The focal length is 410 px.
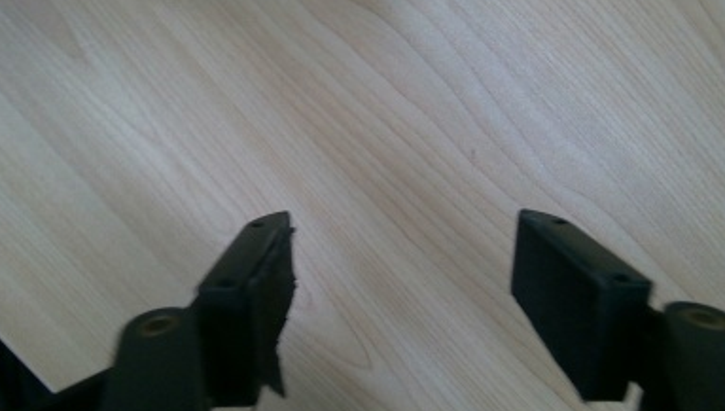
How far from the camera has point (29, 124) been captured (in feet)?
0.63

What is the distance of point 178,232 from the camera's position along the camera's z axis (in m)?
0.19

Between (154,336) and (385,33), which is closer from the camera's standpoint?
(154,336)

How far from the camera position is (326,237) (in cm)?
18.8

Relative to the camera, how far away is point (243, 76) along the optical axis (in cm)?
18.8

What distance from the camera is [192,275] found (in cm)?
19.1

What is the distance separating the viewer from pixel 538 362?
18.6 cm

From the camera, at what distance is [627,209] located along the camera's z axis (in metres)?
0.18

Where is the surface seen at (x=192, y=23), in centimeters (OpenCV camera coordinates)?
(-7.7, -8.2, 18.8)

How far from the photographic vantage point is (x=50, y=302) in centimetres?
19.5

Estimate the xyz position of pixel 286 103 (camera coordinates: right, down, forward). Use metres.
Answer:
(-0.034, -0.046, 0.187)

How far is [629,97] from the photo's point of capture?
0.18 metres

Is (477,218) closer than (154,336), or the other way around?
(154,336)

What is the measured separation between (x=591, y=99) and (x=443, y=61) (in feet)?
0.22

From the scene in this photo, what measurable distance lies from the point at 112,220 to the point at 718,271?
10.92 inches

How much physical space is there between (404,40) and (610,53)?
9.2 cm

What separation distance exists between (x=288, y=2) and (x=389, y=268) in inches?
5.03

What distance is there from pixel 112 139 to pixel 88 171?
1.9 cm

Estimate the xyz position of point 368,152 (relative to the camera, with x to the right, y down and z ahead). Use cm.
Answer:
(0.3, -2.4, 18.6)

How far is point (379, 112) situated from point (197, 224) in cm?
9.8

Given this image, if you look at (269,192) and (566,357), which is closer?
(566,357)
